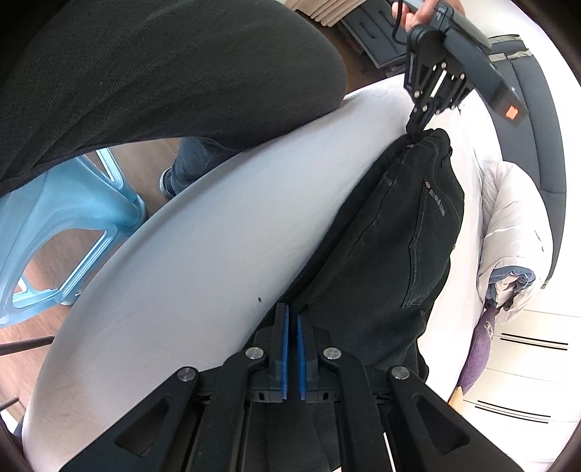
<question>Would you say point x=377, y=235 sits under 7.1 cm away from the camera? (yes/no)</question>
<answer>No.</answer>
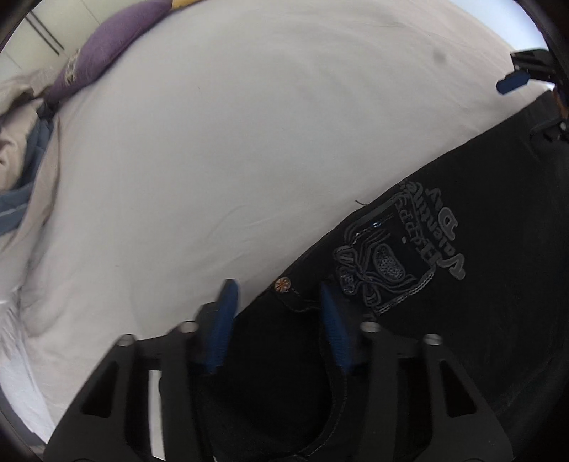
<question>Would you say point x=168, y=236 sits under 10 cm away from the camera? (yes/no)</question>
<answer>No.</answer>
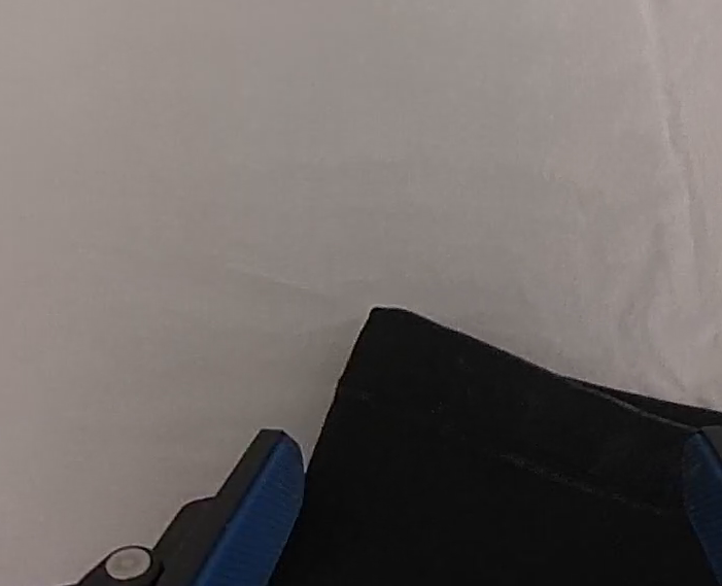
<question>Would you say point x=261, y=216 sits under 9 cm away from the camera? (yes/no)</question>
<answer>No.</answer>
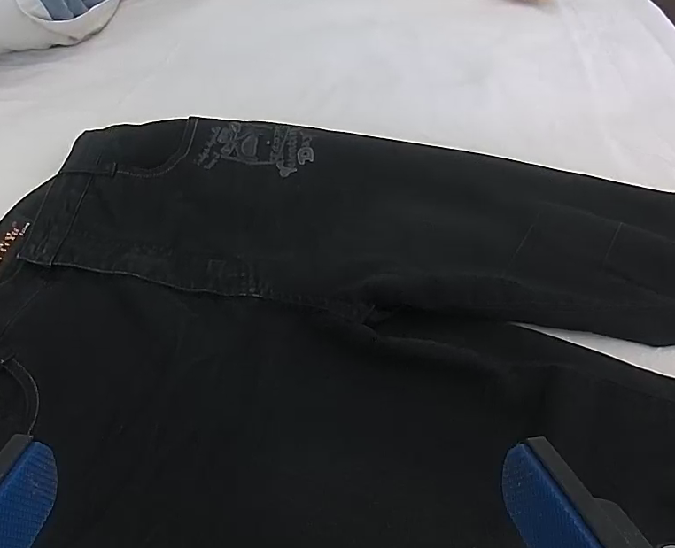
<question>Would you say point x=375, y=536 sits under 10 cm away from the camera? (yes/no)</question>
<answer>No.</answer>
